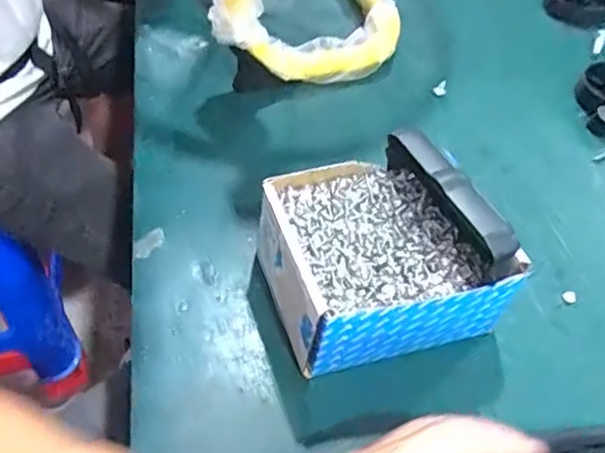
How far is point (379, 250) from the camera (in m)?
0.367
